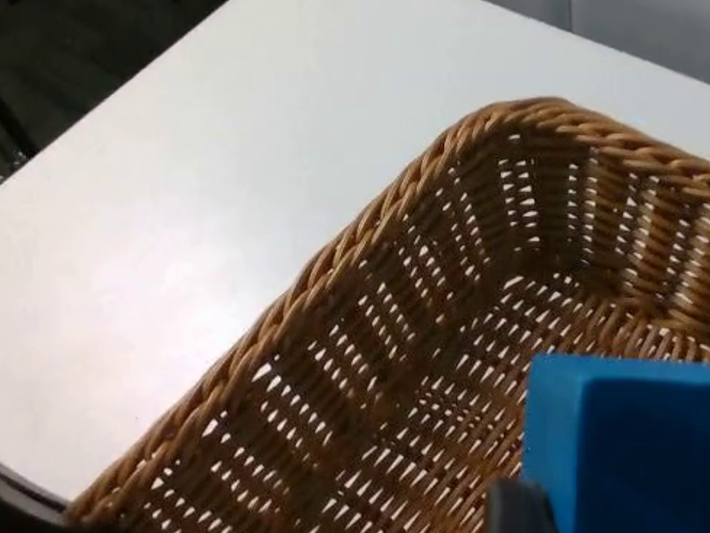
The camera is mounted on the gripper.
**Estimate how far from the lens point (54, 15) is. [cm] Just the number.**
220.1

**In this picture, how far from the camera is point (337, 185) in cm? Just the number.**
60.6

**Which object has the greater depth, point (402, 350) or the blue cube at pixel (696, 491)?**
point (402, 350)

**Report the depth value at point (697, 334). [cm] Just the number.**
40.4

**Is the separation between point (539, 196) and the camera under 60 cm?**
Yes

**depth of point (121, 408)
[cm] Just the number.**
52.9

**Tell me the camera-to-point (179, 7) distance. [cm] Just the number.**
210.9

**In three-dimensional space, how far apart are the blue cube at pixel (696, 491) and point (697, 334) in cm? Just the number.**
32.9

